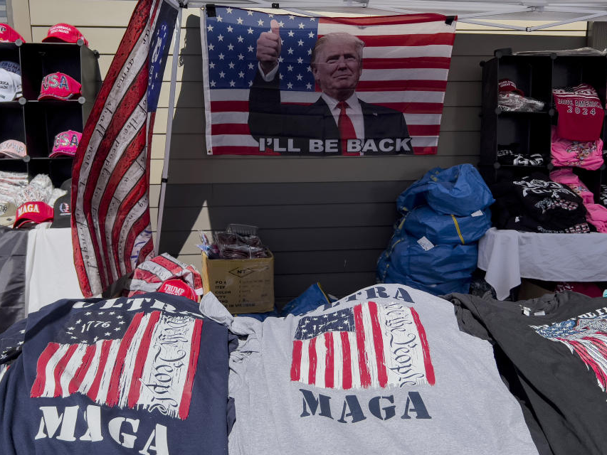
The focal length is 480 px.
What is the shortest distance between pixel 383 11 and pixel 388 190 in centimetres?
135

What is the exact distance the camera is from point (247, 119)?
3672 millimetres

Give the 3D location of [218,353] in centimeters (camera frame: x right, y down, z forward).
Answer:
(-23, 34, 131)

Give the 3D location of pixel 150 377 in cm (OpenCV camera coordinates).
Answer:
(-37, 37, 119)

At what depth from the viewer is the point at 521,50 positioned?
3.94 m

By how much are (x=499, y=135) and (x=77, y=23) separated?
11.1ft

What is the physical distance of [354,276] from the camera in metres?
4.02

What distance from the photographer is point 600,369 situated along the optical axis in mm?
1266

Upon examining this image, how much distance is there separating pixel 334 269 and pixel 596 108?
7.76ft

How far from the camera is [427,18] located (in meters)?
3.49

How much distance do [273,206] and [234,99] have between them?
34.4 inches

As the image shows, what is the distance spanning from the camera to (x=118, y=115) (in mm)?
2465

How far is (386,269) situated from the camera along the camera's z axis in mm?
3722

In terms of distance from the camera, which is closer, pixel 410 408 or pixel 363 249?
pixel 410 408

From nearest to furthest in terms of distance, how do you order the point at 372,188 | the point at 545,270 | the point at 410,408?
the point at 410,408 < the point at 545,270 < the point at 372,188

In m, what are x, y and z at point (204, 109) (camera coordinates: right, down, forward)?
(-0.75, -0.91, 3.70)

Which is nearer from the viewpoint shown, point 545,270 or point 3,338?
point 3,338

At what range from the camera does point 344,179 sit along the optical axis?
3899 millimetres

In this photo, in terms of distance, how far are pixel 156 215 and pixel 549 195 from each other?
2.94m

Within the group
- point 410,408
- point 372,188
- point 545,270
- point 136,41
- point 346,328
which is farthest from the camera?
point 372,188

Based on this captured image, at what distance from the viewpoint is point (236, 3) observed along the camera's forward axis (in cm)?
323

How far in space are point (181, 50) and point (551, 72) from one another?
283 cm

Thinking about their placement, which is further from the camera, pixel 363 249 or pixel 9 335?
pixel 363 249
